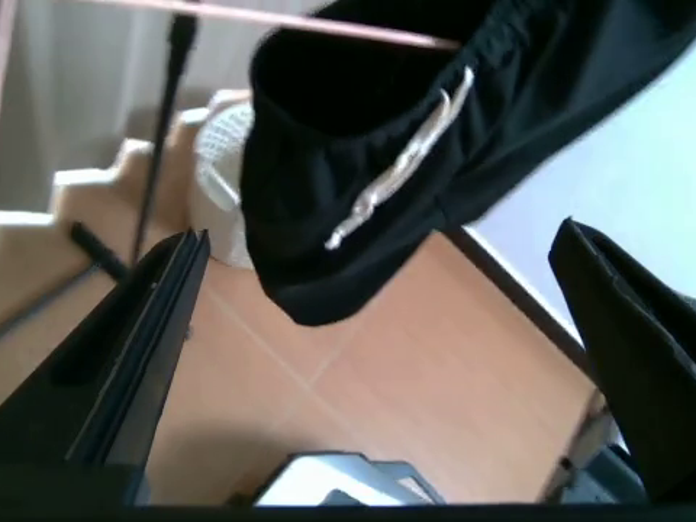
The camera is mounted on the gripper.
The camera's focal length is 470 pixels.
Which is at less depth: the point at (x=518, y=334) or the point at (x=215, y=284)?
the point at (x=215, y=284)
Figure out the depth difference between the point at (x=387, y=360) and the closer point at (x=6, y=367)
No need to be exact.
46 cm
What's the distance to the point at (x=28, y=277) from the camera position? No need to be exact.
111 cm
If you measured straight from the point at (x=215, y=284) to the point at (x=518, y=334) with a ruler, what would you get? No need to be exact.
111 cm
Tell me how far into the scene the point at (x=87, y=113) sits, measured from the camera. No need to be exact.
109 cm
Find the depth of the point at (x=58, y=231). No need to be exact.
119 cm
